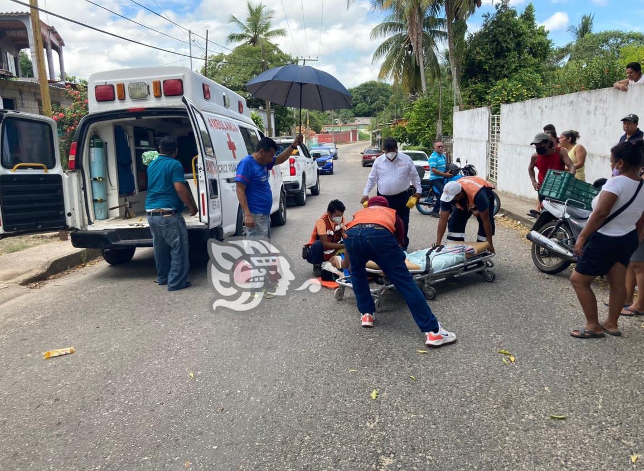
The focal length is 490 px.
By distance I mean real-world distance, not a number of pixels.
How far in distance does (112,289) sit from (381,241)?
392 cm

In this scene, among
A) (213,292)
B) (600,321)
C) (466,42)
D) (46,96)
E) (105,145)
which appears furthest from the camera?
(466,42)

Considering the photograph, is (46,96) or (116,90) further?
(46,96)

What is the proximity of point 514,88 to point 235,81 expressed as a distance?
70.6 feet

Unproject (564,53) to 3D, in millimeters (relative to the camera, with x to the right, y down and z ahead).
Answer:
(23477, -17594, 46969)

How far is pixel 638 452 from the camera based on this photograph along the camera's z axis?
2.65 metres

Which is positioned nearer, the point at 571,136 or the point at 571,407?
the point at 571,407

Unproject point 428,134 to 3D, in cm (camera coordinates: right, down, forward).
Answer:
(553, -524, 2522)

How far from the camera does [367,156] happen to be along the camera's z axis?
103 feet

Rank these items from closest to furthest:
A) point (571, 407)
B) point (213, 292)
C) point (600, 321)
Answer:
point (571, 407)
point (600, 321)
point (213, 292)

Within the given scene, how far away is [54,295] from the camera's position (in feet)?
20.0

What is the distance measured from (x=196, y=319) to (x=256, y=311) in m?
0.62

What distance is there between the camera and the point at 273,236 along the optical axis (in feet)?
30.3

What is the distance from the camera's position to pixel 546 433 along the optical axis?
2859 mm

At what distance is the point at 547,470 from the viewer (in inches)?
101

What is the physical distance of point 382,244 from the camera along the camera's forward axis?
405 cm

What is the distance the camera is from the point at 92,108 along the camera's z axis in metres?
6.34

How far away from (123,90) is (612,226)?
575 centimetres

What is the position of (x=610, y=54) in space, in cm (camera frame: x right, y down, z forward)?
(657, -412, 1105)

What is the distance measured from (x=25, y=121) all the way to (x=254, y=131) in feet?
13.7

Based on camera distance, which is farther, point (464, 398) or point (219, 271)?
point (219, 271)

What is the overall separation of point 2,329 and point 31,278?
1955 millimetres

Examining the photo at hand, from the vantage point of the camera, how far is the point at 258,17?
37062 mm
